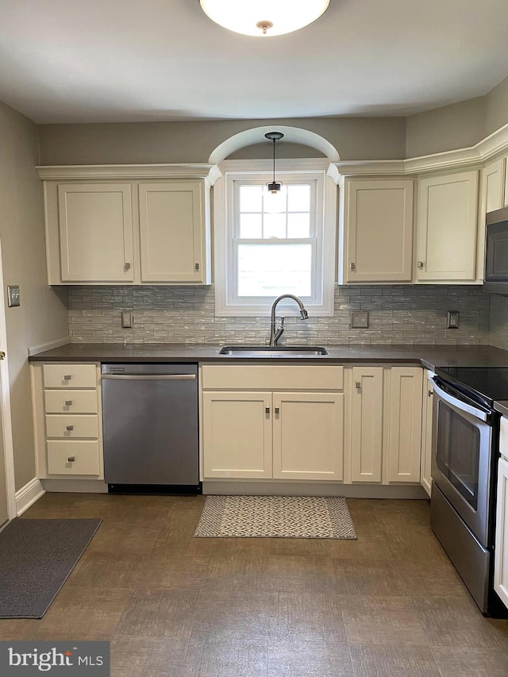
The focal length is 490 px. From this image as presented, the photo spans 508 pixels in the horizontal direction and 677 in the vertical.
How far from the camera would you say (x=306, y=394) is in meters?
3.02

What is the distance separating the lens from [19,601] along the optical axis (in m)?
2.10

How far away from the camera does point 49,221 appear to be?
10.9ft

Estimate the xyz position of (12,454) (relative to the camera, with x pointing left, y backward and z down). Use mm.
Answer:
(1392, -2850, 667)

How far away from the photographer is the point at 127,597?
2143 millimetres

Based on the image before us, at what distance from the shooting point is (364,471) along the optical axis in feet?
9.95

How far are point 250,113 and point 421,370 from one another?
1908 mm

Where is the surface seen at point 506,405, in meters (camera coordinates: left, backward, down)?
(-0.94, -1.85, 0.25)

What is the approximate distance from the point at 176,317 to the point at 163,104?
141cm

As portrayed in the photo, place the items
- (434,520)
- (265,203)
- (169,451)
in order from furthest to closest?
(265,203), (169,451), (434,520)

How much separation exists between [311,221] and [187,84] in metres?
1.33

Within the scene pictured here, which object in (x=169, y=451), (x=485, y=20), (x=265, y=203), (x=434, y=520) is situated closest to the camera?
(x=485, y=20)

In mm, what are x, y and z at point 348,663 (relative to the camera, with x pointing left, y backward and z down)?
(-338, -1765, 1158)

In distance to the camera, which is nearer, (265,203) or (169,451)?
(169,451)

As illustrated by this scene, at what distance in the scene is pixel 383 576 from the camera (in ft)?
7.50

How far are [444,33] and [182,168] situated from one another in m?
1.69

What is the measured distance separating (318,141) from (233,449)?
211cm

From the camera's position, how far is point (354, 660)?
1.77 metres

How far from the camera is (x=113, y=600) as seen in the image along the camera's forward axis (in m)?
2.12

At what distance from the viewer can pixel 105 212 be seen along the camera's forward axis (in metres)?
3.29

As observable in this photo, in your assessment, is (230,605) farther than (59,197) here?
No

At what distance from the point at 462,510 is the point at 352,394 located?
97 cm

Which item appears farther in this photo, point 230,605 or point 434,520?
point 434,520
